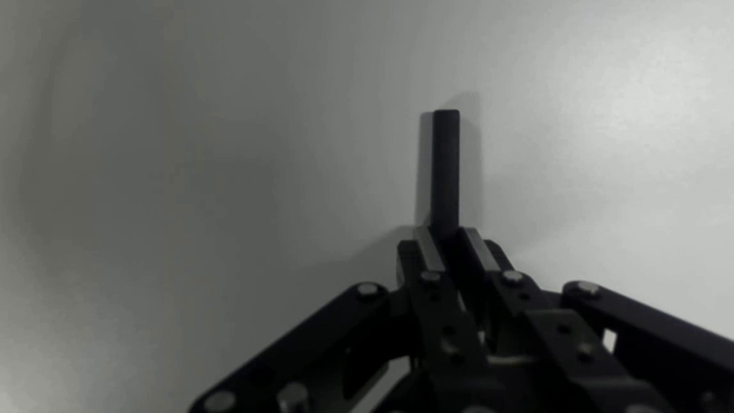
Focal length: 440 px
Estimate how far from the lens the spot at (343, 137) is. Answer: ~6.6 in
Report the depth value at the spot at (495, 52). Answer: ~6.3 in
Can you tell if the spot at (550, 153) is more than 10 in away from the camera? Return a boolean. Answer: False
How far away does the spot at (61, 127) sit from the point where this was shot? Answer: ~6.7 in
